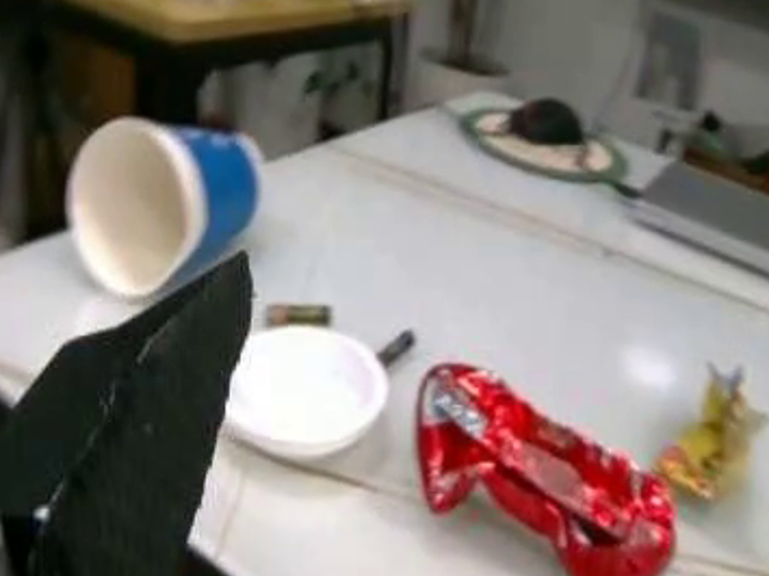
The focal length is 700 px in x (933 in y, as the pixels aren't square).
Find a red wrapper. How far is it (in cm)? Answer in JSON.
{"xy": [544, 477], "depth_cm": 32.0}
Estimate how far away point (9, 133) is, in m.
1.70
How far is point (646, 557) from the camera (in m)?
0.30
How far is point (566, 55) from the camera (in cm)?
266.6
